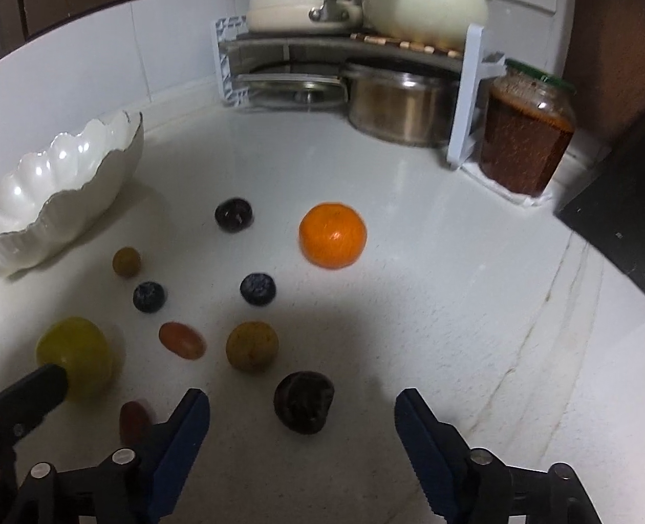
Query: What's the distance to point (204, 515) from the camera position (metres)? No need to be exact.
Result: That's 0.10 metres.
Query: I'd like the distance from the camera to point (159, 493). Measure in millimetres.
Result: It's roughly 53 millimetres from the lens.
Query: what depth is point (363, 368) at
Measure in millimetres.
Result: The depth is 161 millimetres.
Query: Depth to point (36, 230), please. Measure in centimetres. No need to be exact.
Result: Close to 18 centimetres.
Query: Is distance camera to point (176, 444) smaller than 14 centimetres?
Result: yes
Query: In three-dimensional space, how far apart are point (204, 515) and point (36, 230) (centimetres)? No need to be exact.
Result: Close to 24 centimetres.
